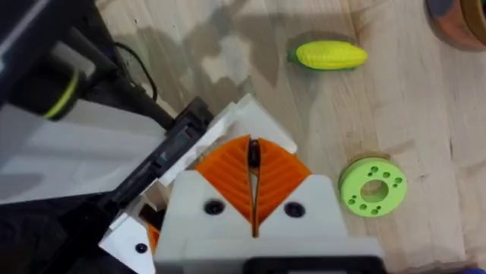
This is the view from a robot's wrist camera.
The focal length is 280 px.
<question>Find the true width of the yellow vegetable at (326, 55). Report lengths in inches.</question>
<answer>Around 1.2 inches, I'd say.</answer>
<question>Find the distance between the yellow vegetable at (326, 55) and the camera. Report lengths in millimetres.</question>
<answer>Somewhere near 309 millimetres.</answer>
